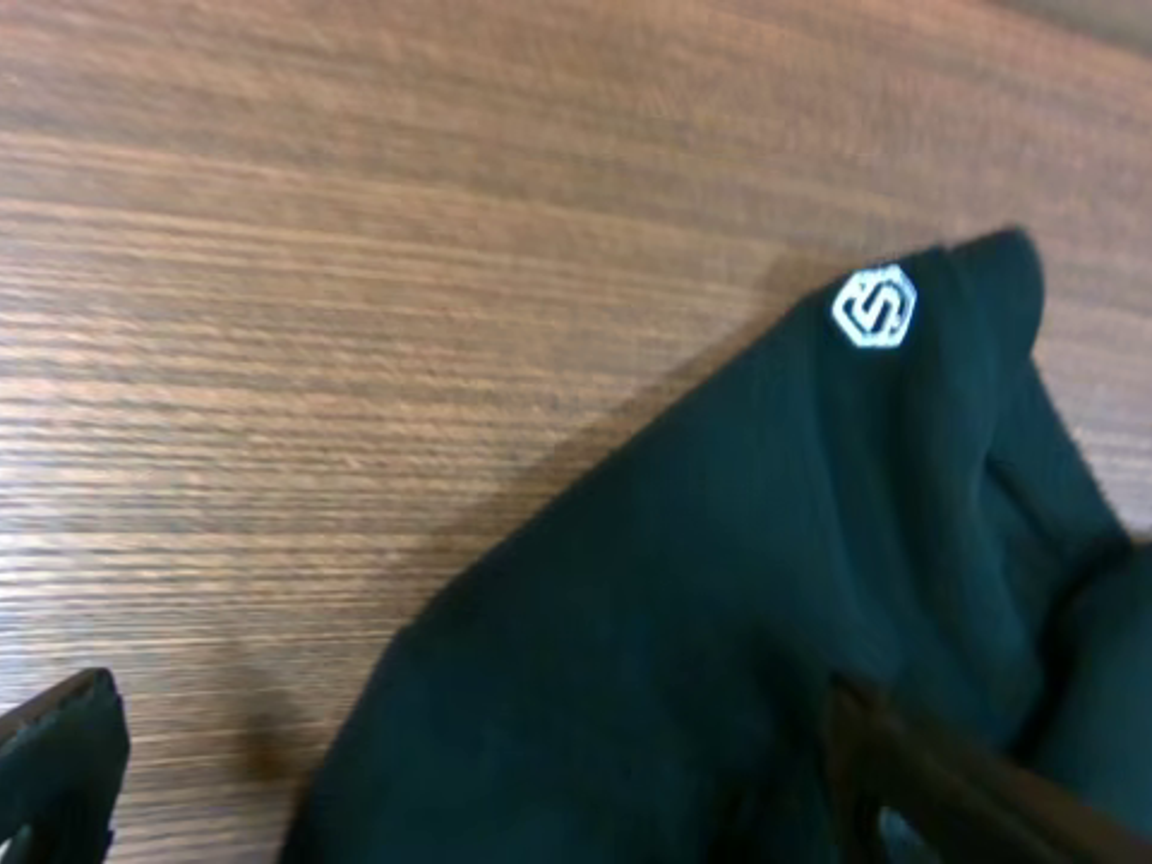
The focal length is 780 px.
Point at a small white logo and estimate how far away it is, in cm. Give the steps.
Location: (874, 301)
Endpoints: (834, 306), (913, 306)
Apparent span = 913 - 834 = 79 px
Physical span ≈ 2.0 cm
Distance from the camera = focal length * physical span / apparent span = 780 * 2.0 / 79 = 19.7 cm
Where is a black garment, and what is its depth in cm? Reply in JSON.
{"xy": [848, 524], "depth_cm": 17.8}
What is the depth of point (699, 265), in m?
0.187
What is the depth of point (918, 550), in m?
0.179
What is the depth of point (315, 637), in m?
0.143
